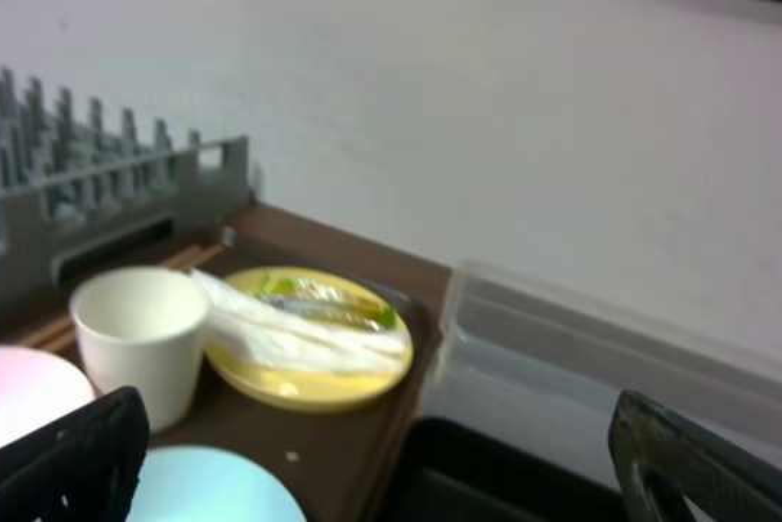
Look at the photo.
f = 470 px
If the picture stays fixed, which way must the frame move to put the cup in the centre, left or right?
left
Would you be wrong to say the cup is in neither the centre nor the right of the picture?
no
